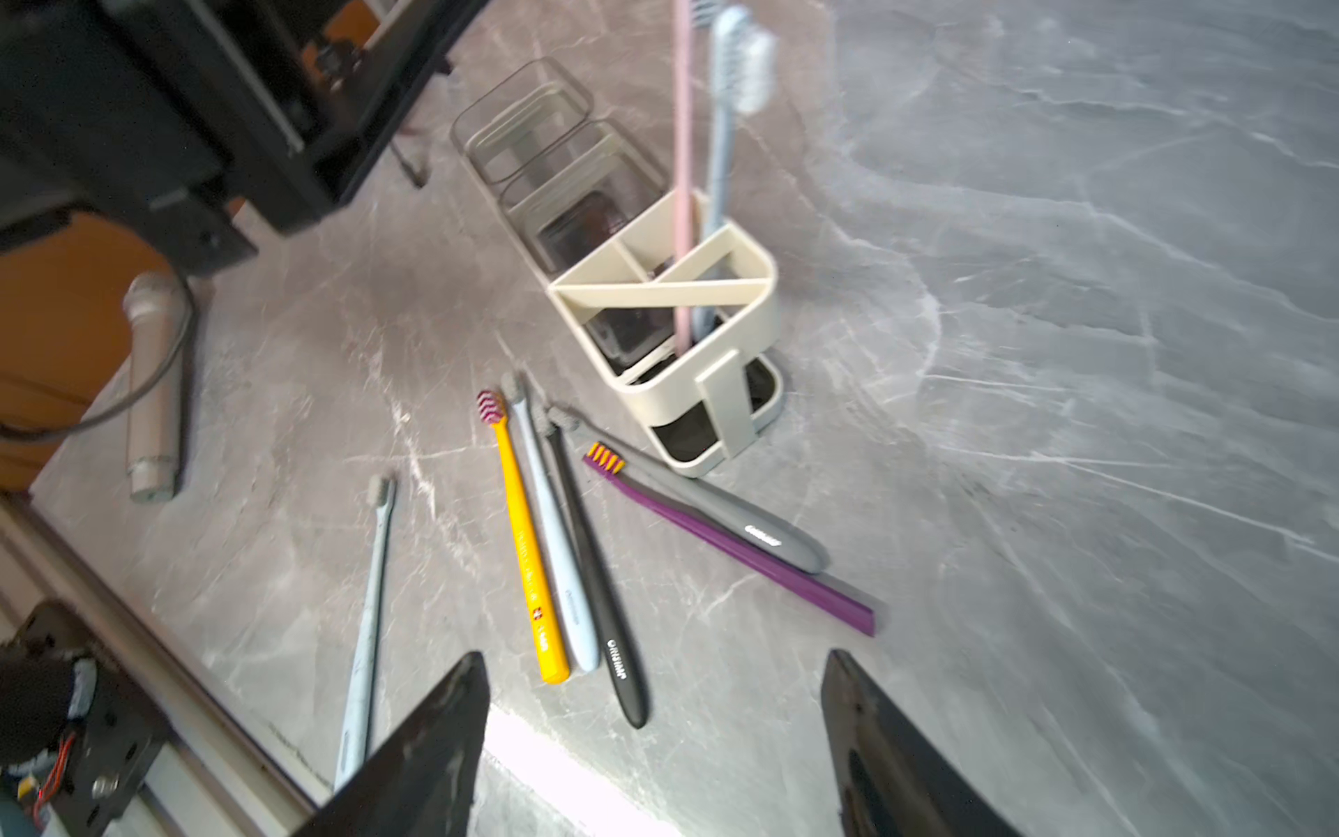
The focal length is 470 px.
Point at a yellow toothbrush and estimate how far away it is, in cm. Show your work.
Position in the image: (546, 632)
Edges: (489, 390), (558, 683)
Span in pixels = √((558 − 489)² + (683 − 390)²) = 301 px
Physical span ≈ 17.6 cm
Depth = focal length × physical span / span in pixels = 470 × 17.6 / 301 = 27.5 cm
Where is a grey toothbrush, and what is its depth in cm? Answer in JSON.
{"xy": [746, 521], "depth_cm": 25.8}
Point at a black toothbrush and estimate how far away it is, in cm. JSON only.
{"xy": [611, 629], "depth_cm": 25.4}
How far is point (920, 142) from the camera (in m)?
0.325
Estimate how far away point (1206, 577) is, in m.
0.202
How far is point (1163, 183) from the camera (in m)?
0.270
